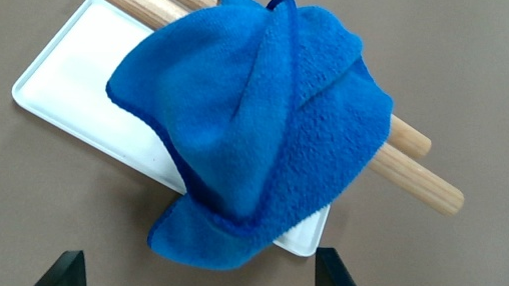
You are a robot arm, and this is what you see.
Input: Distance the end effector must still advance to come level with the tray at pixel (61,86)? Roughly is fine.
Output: 115mm.
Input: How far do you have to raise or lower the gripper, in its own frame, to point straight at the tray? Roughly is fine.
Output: Up: 69mm.
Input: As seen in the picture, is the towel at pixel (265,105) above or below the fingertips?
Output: Above.
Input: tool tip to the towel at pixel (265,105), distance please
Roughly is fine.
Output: 73mm.
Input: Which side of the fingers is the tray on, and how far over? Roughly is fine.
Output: Left: 106mm.
